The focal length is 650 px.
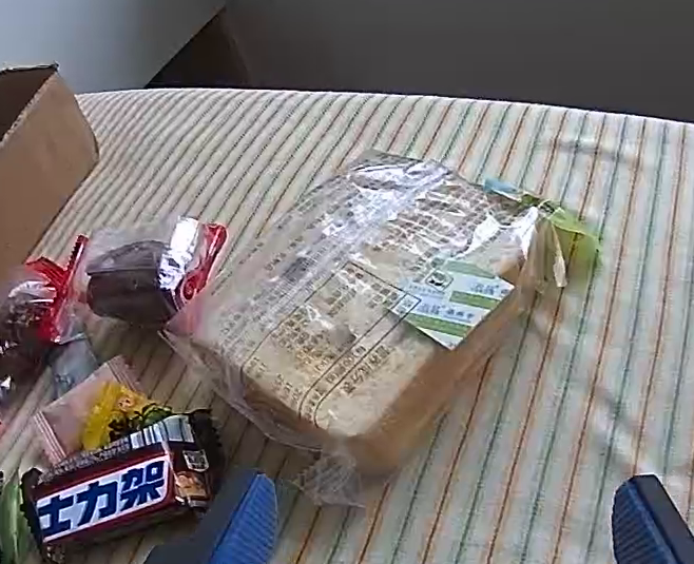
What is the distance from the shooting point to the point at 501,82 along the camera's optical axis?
2.330 feet

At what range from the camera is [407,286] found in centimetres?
19.5

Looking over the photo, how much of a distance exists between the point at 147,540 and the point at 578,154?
233mm

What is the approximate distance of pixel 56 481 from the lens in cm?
19.9

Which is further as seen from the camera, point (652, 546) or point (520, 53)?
point (520, 53)

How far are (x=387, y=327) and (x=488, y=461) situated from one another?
53mm

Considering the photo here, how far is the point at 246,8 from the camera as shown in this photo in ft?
2.553

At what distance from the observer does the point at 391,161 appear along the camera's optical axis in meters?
0.244

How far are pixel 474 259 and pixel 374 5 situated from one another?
59.3 cm

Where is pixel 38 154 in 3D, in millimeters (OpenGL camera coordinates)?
(-165, 68, -314)

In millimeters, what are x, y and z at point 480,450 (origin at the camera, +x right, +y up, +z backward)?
(41, -53, -196)

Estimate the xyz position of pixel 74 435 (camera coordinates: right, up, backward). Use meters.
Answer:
(-0.108, -0.058, -0.234)

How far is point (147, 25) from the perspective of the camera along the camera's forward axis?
2.219ft

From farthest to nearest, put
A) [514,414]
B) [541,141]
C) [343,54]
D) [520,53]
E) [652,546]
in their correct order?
[343,54] → [520,53] → [541,141] → [514,414] → [652,546]

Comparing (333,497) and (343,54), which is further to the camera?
(343,54)

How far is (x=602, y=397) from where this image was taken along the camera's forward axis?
7.73 inches

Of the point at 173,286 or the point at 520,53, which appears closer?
the point at 173,286

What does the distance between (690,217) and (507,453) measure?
0.124 m

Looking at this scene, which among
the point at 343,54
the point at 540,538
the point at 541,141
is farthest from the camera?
the point at 343,54

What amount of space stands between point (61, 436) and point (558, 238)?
7.99 inches

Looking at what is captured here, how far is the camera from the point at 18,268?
0.936 feet

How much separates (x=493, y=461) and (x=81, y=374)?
6.53 inches

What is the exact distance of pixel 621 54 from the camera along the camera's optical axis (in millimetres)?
618
